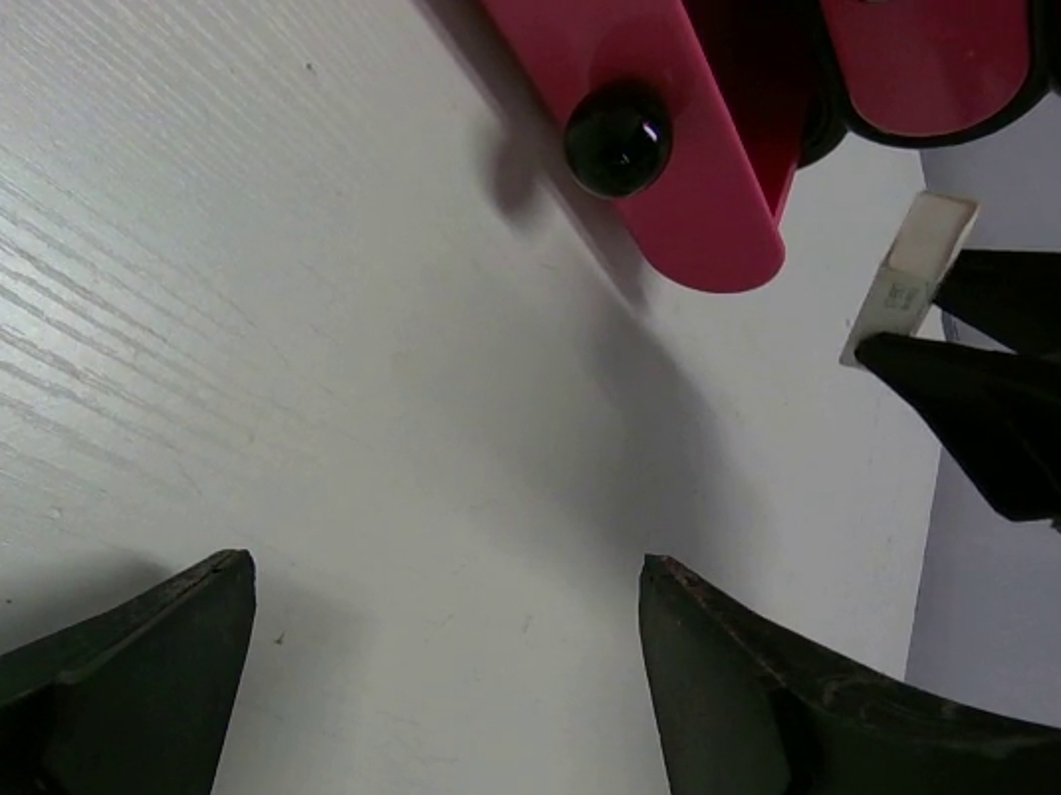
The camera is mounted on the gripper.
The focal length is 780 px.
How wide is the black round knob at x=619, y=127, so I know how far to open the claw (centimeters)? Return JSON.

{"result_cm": 2.9}

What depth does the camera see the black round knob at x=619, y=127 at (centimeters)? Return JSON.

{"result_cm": 20.8}

